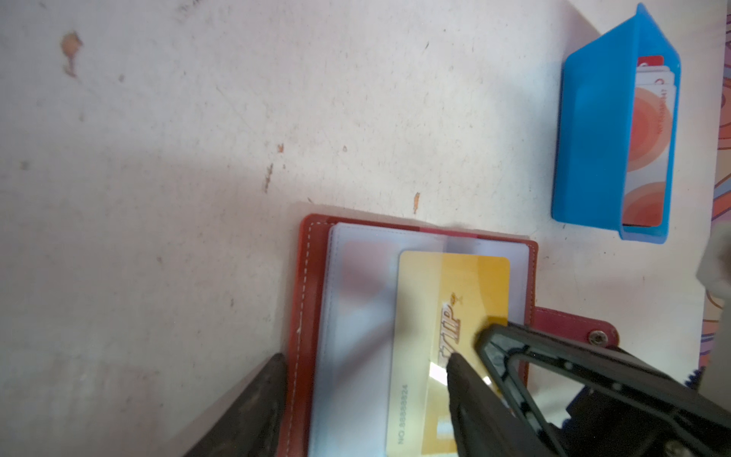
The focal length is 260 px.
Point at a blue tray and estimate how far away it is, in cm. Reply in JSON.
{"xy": [593, 138], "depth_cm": 16.3}
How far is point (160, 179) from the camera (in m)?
0.078
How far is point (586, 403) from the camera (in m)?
0.122
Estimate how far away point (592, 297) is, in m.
0.225
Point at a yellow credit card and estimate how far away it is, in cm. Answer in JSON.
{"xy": [455, 285], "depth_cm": 11.5}
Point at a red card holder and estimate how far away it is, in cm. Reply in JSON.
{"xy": [307, 301], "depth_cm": 9.7}
